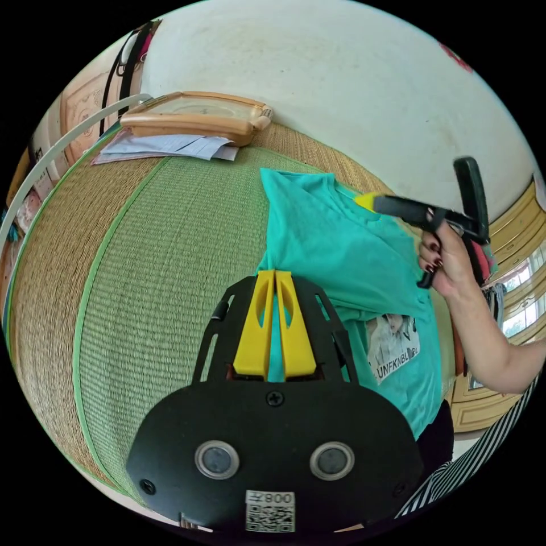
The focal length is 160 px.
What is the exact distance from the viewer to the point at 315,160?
0.43 meters

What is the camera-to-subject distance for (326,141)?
1.757ft

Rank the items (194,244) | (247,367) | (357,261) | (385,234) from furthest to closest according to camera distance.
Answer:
(385,234)
(357,261)
(194,244)
(247,367)

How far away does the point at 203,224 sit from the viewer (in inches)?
8.48

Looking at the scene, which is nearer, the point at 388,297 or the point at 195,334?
the point at 195,334

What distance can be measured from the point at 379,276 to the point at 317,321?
0.28 metres

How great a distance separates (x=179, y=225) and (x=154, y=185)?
0.376ft

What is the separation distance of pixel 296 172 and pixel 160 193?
31.7cm

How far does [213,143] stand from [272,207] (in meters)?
0.20

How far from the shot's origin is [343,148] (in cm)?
54.9

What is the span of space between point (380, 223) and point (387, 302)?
0.27 meters

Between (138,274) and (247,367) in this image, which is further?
(138,274)

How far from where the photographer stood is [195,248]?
199 mm

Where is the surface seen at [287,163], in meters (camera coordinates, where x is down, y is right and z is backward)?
(-0.303, 0.030, -0.360)

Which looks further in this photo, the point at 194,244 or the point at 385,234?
the point at 385,234

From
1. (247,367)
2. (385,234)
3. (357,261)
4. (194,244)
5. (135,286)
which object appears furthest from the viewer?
(385,234)

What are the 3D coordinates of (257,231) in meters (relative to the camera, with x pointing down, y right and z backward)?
(-0.074, -0.030, -0.247)

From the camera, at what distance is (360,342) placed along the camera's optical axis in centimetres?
22.6

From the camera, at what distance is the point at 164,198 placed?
205 millimetres

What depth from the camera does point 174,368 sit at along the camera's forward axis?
5.57 inches

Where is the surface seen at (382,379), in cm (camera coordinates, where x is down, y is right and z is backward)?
(18.7, 19.7, -22.1)

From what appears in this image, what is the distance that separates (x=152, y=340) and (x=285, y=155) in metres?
0.51

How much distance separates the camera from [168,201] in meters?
0.21
